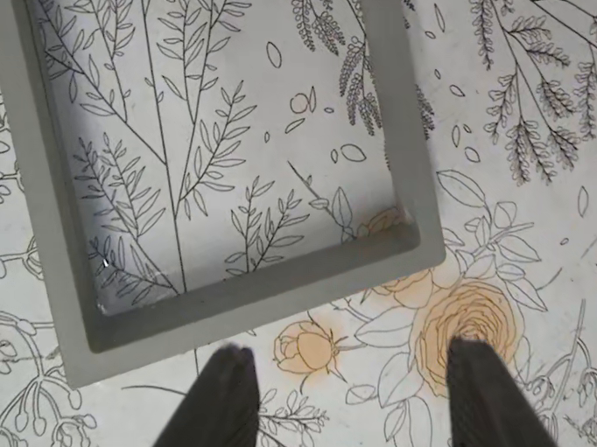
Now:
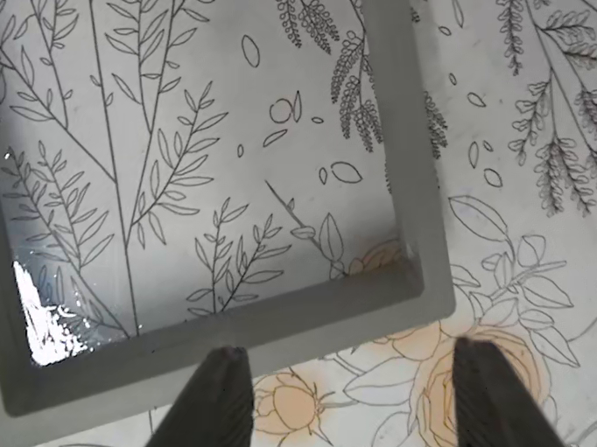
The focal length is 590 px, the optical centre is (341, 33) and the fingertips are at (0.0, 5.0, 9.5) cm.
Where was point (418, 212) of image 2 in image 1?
[412, 184]
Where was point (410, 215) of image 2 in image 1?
[406, 187]
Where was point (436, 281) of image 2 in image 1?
[429, 240]
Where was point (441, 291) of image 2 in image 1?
[433, 249]
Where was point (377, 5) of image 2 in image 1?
[376, 16]
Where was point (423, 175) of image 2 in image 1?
[416, 154]
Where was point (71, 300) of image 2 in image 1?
[130, 264]
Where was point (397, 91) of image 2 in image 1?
[394, 85]
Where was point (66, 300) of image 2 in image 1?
[126, 264]
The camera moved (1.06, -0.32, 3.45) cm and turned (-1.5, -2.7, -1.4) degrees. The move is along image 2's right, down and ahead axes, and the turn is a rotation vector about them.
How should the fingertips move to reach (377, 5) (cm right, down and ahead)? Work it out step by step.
In image 1: (376, 16)
Lens distortion: small
With the camera's turn undone = (376, 16) rotated by (1.5, 2.7, 1.4) degrees = (405, 2)
Disparity in x = 405 - 377 = 28 px
Pixels from centre = 405 - 341 = 64 px
Depth = (focal length * move right - pixels from centre * move ahead) / disparity = (590 * 1.06 - 64 * 3.45) / 28 = (625.4 - 220.8) / 28 = 404.6 / 28 = 14.5 cm
Right of the camera = (x - centre x) * depth / focal length = (377 - 341) * 14.5 / 590 = 0.9 cm
Down from the camera = (y - centre y) * depth / focal length = (5 - 33) * 14.5 / 590 = -0.7 cm
Offset = (right, down, depth) - fingertips = (0.9, -0.7, 14.5) - (0.0, 5.0, 9.5) = (0.9, -5.7, 5.0) cm
Between the fingers? no
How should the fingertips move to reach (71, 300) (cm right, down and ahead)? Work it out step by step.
In image 1: (130, 264)
Lens distortion: small
With the camera's turn undone = (130, 264) rotated by (1.5, 2.7, 1.4) degrees = (157, 238)
Disparity in x = 157 - 71 = 86 px
Pixels from centre = 157 - 341 = -184 px
Depth = (focal length * move right - pixels from centre * move ahead) / disparity = (590 * 1.06 - (-184) * 3.45) / 86 = (625.4 - (-634.8)) / 86 = 1260.2 / 86 = 14.7 cm
Right of the camera ~ -6.8 cm
Down from the camera ~ 6.2 cm
Offset = (right, down, depth) - fingertips = (-6.8, 6.2, 14.7) - (0.0, 5.0, 9.5) = (-6.8, 1.2, 5.2) cm
Between the fingers? no
